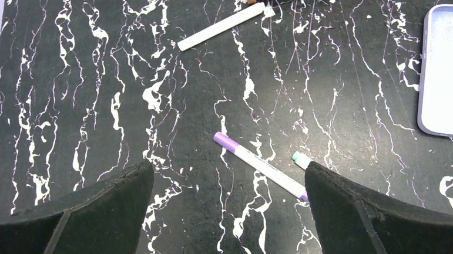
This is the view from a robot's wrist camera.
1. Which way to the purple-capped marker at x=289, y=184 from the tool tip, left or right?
Right
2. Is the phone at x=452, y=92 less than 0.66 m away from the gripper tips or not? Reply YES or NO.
YES
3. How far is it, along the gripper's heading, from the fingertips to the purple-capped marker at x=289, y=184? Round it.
0.05 m
